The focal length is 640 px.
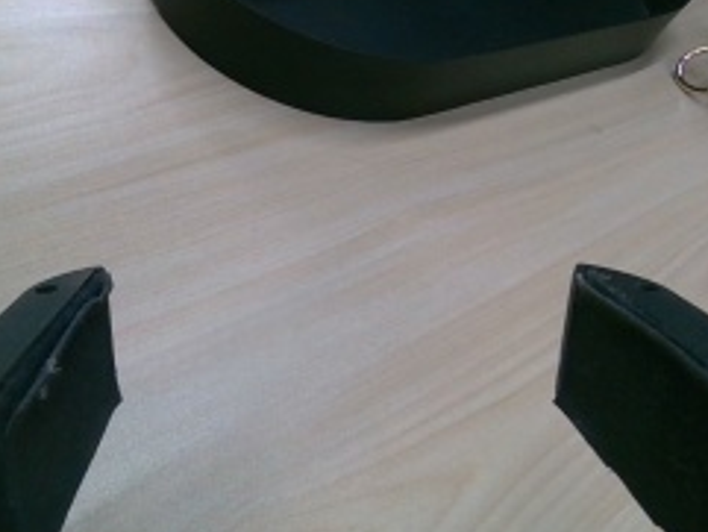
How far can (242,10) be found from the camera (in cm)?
20.5

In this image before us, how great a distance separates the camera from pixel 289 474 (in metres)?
0.155

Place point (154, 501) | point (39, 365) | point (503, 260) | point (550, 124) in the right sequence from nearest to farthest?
point (39, 365), point (154, 501), point (503, 260), point (550, 124)

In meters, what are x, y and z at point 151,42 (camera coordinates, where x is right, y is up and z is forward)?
(-0.073, 0.080, 0.222)

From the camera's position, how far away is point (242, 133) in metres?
0.213

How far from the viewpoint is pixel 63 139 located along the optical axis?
0.607 feet

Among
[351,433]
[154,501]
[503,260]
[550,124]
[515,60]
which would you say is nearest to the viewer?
[154,501]

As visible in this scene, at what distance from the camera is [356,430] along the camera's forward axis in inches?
6.62

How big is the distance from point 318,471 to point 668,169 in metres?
0.218

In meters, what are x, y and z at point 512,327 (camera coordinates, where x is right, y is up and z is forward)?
(0.049, -0.019, 0.208)

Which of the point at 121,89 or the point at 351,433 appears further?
the point at 121,89

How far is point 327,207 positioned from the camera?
8.20 inches

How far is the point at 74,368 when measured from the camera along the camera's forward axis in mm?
78

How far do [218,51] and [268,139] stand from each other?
0.122 ft

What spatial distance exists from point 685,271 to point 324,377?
0.158 meters

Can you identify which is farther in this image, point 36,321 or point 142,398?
point 142,398

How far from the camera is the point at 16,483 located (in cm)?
6.2

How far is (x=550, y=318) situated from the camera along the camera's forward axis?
0.709 ft

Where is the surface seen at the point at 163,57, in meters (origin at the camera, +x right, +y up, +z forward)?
(-0.068, 0.074, 0.220)

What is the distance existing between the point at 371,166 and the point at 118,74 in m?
0.092

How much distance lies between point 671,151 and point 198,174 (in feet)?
0.716

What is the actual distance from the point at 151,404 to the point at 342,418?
5.0 cm

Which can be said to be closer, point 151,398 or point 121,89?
point 151,398
